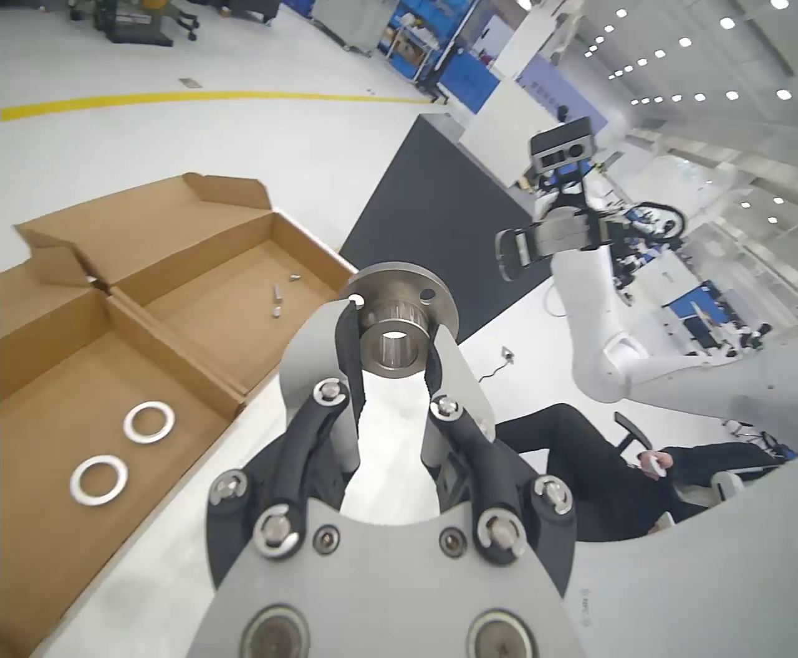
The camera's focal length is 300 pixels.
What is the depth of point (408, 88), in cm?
503.7
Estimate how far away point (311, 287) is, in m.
0.597
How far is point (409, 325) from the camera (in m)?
0.127
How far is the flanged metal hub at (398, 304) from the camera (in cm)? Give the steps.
Physical span ~ 5.1 cm
Endpoints: (385, 262), (420, 371)
Apparent span = sqrt((420 - 385)**2 + (371 - 262)**2) = 114 px
Depth = focal length * physical span / apparent span = 300 * 5.1 / 114 = 13.4 cm
